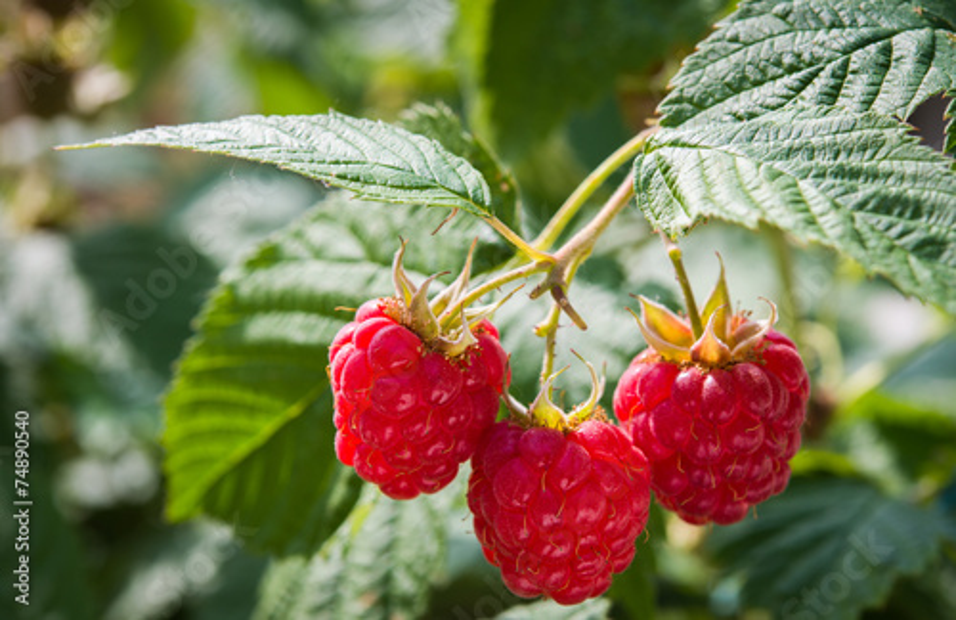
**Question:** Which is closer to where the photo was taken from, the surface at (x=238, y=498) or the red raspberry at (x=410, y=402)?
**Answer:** The red raspberry at (x=410, y=402)

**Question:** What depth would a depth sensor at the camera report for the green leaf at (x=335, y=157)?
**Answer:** 14.6cm

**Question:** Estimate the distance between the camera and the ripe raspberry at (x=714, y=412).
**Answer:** 15.0cm

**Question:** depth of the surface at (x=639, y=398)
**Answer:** 15.5cm

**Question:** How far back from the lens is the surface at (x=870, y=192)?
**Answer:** 13.5cm

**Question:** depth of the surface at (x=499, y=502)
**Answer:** 15.0cm

